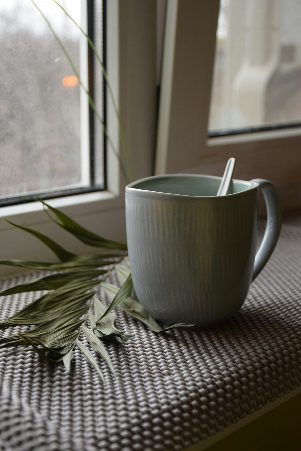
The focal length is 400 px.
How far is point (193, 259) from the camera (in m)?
0.35
